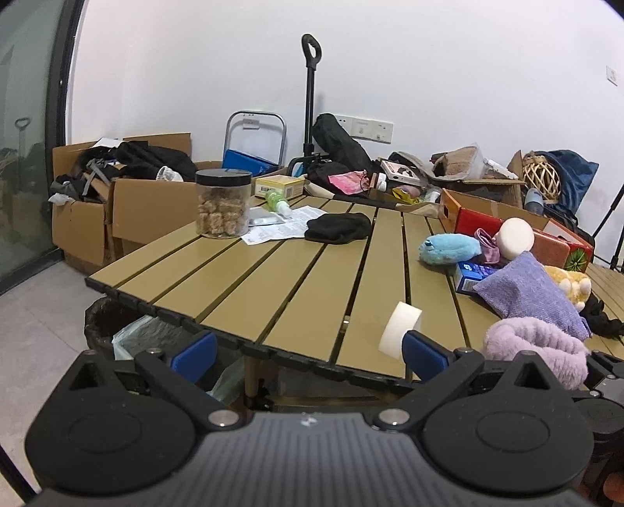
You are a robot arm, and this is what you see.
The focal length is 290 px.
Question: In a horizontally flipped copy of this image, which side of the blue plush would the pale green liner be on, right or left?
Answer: right

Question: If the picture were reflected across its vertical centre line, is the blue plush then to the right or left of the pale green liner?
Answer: left

